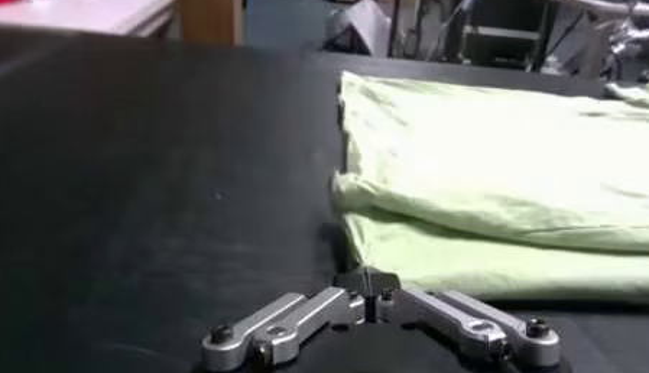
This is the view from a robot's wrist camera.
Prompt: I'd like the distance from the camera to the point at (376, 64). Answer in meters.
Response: 0.568 meters from the camera.

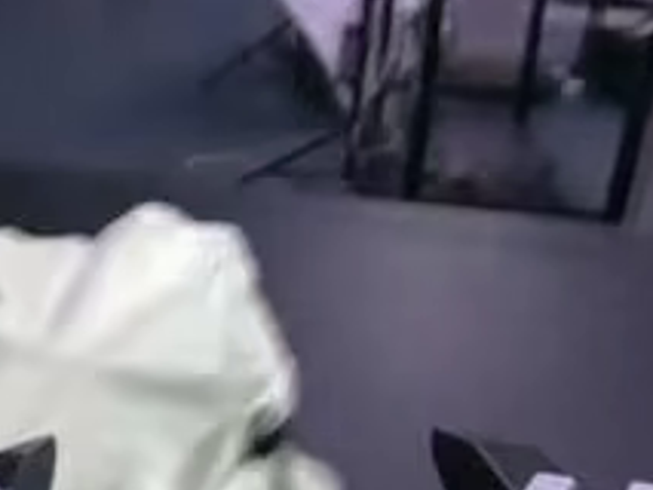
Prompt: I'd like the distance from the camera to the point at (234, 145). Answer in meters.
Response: 3.031 meters from the camera.

